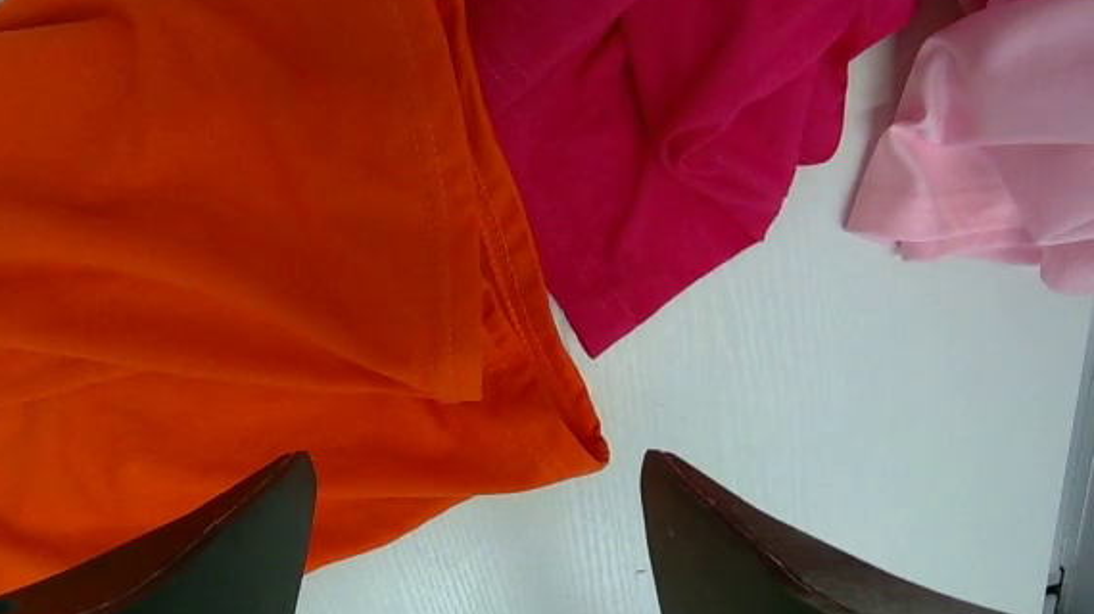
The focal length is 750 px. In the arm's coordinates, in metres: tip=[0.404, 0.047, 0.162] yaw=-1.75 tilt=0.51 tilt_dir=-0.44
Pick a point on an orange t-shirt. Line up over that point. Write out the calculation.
Orange t-shirt: pixel (196, 225)
Spot straight below the gripper: (429, 296)
Gap right in the picture ~ -0.079 m
Gap up in the picture ~ 0.025 m
Picture right, in the arm's axes = (cos(yaw), sin(yaw)) = (cos(-1.75), sin(-1.75)) = (-0.178, -0.984)
Picture up, in the arm's axes = (-sin(yaw), cos(yaw)) = (0.984, -0.178)
Move = gap right * picture right + gap up * picture up = -0.079 * (-0.178, -0.984) + 0.025 * (0.984, -0.178) = (0.039, 0.073) m
Target = tip + move = (0.404, 0.047) + (0.039, 0.073) = (0.443, 0.120) m
Distance to move = sqrt(0.039**2 + 0.073**2) = 0.083 m
Already lined up (within 0.02 m)? 0.083 >= 0.02, so no
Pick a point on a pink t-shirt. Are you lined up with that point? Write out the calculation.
Pink t-shirt: pixel (665, 52)
Spot straight below the gripper: (429, 296)
Gap right in the picture ~ 0.079 m
Gap up in the picture ~ 0.079 m
Picture right, in the arm's axes = (cos(yaw), sin(yaw)) = (cos(-1.75), sin(-1.75)) = (-0.178, -0.984)
Picture up, in the arm's axes = (-sin(yaw), cos(yaw)) = (0.984, -0.178)
Move = gap right * picture right + gap up * picture up = 0.079 * (-0.178, -0.984) + 0.079 * (0.984, -0.178) = (0.064, -0.092) m
Target = tip + move = (0.404, 0.047) + (0.064, -0.092) = (0.468, -0.045) m
Distance to move = sqrt(0.064**2 + (-0.092)**2) = 0.112 m
Lined up (within 0.02 m)? 0.112 >= 0.02, so no
